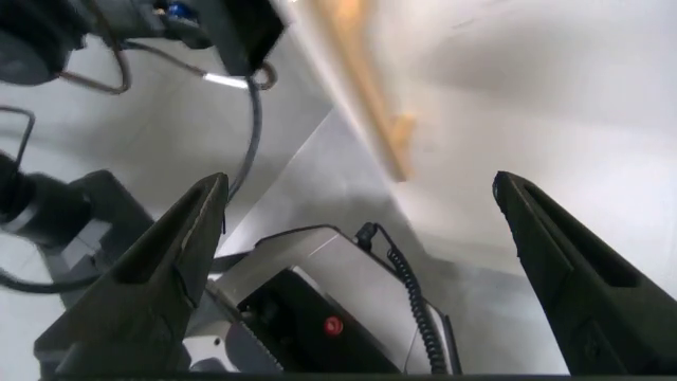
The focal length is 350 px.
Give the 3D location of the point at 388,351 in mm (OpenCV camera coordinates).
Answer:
(90, 290, 617)

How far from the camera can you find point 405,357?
24.03 inches

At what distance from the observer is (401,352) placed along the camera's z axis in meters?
0.613

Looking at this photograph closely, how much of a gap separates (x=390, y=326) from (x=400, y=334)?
22mm

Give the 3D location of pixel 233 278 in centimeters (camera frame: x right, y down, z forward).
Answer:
(-22.6, 19.3, 74.6)

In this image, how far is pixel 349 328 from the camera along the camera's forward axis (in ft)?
2.099

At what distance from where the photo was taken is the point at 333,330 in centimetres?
63.9

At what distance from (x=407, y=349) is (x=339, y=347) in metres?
0.123

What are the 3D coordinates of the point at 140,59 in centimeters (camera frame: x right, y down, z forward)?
(-41.7, -27.3, 72.5)

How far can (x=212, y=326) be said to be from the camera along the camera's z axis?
495 millimetres

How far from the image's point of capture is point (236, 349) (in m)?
0.493

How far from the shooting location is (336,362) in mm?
615

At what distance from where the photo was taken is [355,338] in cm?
63.0

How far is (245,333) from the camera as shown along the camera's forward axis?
50.9cm
